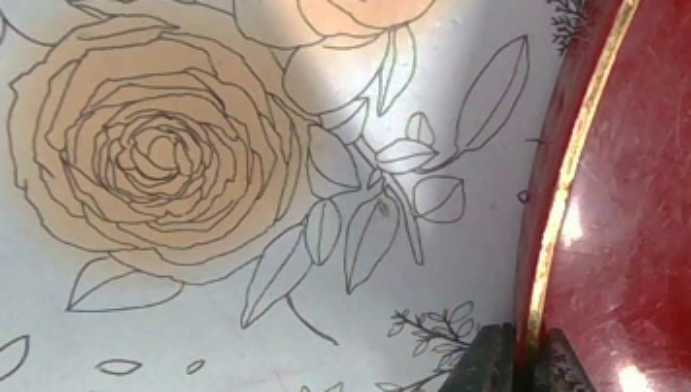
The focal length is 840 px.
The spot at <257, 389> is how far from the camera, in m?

0.146 m

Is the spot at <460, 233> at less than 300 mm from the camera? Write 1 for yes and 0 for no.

1

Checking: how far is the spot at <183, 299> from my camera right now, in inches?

5.4 in

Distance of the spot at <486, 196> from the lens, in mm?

140 mm

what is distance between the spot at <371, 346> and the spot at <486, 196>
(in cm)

3.3 cm

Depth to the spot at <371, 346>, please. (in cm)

14.7 cm

